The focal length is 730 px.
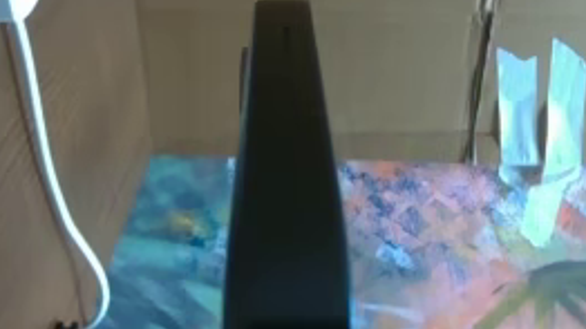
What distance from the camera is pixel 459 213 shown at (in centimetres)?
110.5

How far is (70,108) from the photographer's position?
692mm

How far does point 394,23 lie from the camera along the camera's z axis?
0.942 m

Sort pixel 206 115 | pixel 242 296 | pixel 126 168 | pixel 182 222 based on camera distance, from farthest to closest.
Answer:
pixel 182 222, pixel 206 115, pixel 126 168, pixel 242 296

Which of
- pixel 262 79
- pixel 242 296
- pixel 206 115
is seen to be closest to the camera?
pixel 242 296

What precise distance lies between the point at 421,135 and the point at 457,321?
14.89 inches

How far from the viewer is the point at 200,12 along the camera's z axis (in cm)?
93.9

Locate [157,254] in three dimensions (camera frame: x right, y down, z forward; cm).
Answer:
(-21.5, 14.3, 115.5)

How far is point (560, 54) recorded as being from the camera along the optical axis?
3.146 ft

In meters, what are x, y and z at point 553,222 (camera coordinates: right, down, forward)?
(0.401, 0.090, 1.114)

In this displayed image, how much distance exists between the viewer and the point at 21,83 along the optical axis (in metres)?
0.576

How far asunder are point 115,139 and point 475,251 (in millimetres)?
603

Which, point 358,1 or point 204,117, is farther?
point 204,117

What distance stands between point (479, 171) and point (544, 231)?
160mm

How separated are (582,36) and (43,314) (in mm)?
735

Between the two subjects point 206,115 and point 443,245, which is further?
point 443,245

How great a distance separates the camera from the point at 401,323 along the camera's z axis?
4.042 ft

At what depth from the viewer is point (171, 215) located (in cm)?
112.1

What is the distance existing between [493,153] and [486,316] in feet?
1.079

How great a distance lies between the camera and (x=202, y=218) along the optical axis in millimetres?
1125

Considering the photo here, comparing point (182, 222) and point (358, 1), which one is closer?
point (358, 1)

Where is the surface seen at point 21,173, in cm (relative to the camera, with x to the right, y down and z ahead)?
(-21.7, 0.7, 58.0)

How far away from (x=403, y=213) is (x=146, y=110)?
413 millimetres
